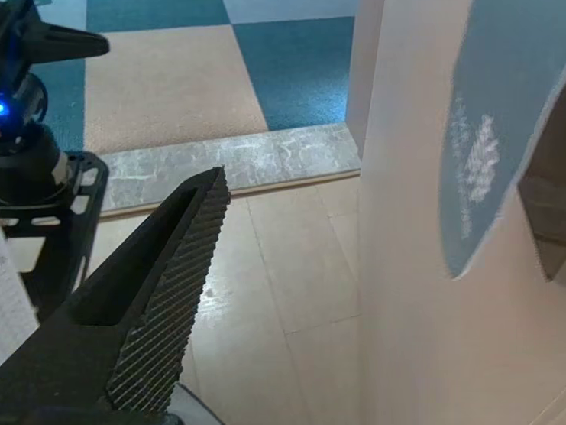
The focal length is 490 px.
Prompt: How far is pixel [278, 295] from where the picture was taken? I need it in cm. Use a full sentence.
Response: In camera coordinates, pixel [278, 295] has a depth of 120 centimeters.

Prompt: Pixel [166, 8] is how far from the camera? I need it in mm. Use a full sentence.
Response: Along the camera's viewing axis, pixel [166, 8] is 2147 millimeters out.

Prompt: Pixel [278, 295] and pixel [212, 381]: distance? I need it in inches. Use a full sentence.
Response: Pixel [278, 295] and pixel [212, 381] are 10 inches apart.

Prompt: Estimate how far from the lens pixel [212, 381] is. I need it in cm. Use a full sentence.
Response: Relative to the camera, pixel [212, 381] sits at a depth of 107 centimeters.

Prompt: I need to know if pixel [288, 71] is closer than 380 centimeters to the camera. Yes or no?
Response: yes

